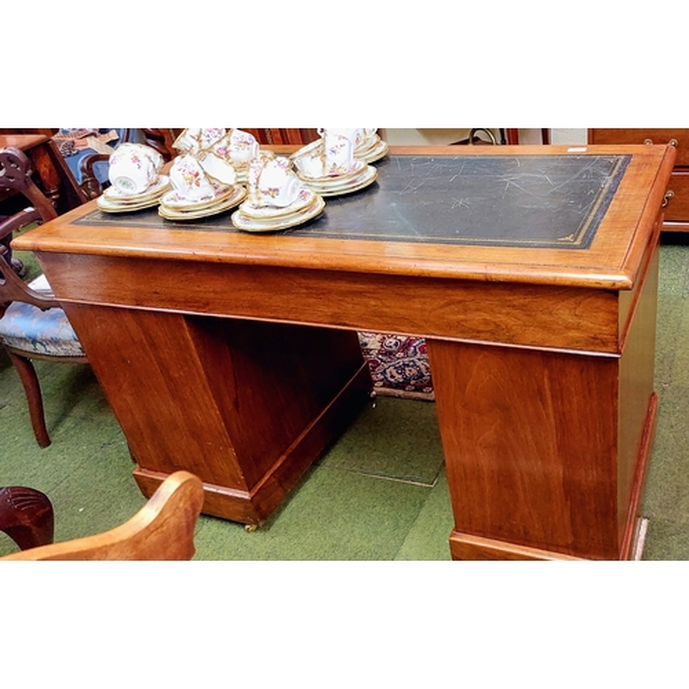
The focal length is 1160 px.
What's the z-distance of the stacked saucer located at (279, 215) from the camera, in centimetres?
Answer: 199.8 centimetres.
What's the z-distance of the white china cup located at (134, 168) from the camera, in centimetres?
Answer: 221.8 centimetres.
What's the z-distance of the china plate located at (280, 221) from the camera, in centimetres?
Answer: 199.9 centimetres.
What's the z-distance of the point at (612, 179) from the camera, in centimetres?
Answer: 194.2 centimetres.
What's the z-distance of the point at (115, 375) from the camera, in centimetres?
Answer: 236.2 centimetres.
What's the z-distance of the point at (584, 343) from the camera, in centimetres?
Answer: 176.6 centimetres.
